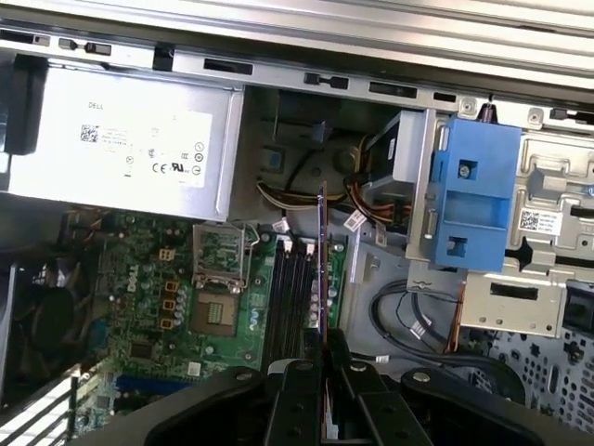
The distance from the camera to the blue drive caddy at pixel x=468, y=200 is 209 mm.
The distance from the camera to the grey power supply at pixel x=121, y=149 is 212 mm.
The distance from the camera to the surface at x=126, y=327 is 359 mm.
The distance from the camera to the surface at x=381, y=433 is 77 mm.
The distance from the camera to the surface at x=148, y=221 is 355 mm.
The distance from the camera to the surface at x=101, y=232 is 330 mm.
